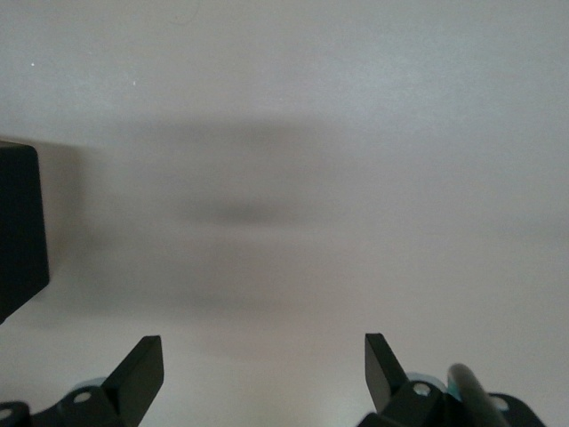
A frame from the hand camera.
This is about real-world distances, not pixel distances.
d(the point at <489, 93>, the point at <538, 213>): 17 centimeters
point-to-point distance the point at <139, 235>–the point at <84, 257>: 10 centimeters
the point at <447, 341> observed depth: 50 centimeters
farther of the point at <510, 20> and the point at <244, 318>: The point at <244, 318>
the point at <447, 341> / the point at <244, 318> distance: 30 centimeters
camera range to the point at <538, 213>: 43 centimeters
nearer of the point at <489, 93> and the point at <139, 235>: The point at <489, 93>
